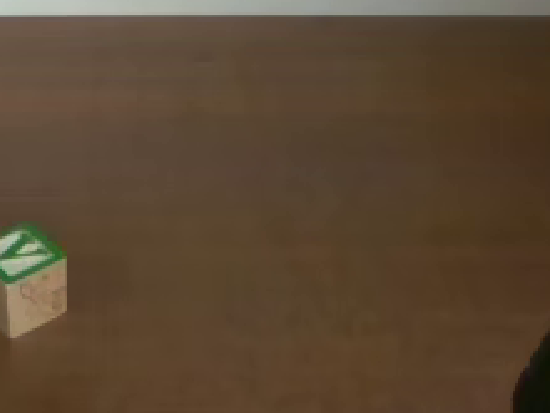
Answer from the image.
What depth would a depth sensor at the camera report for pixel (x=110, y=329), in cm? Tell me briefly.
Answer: The photo places pixel (x=110, y=329) at a depth of 34.3 cm.
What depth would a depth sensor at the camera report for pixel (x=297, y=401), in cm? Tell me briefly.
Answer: The photo places pixel (x=297, y=401) at a depth of 33.0 cm.
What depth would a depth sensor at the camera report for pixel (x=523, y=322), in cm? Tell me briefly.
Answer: The photo places pixel (x=523, y=322) at a depth of 38.9 cm.
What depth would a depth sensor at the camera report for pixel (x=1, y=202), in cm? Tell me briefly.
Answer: The photo places pixel (x=1, y=202) at a depth of 40.1 cm.
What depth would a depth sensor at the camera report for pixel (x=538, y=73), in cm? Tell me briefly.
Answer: The photo places pixel (x=538, y=73) at a depth of 60.1 cm.
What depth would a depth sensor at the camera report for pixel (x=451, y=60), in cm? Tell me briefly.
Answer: The photo places pixel (x=451, y=60) at a depth of 60.2 cm.
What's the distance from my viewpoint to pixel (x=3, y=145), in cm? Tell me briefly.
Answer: From the lens, pixel (x=3, y=145) is about 44.4 cm away.
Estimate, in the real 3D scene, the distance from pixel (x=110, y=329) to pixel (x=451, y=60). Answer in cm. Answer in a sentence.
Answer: The segment joining pixel (x=110, y=329) and pixel (x=451, y=60) has a length of 35.6 cm.
